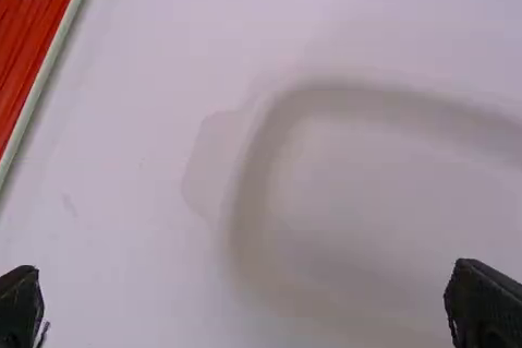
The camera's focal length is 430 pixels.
claw tip to the pale translucent container at (385, 202) distance:
7 inches
